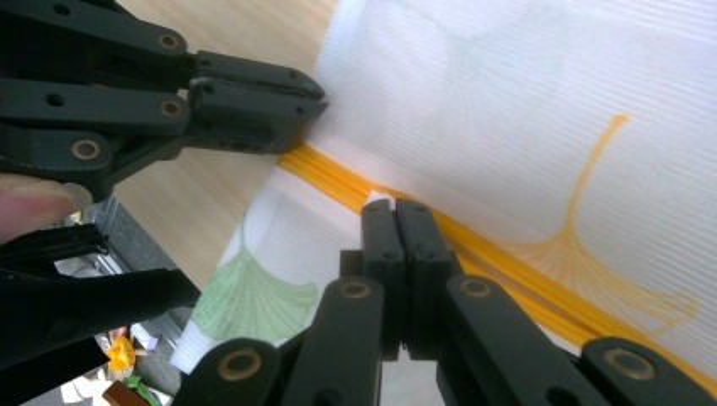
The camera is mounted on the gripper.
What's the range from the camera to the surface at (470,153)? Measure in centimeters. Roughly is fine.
The depth is 11 cm.
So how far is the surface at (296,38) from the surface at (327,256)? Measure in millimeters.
They're about 85 mm apart.
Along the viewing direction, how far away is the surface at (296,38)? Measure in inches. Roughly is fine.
Roughly 6 in from the viewpoint.
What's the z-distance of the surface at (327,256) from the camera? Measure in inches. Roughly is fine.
Estimated at 5 in.
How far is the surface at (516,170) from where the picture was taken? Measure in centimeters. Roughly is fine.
11 cm from the camera.
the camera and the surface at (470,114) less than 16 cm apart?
Yes
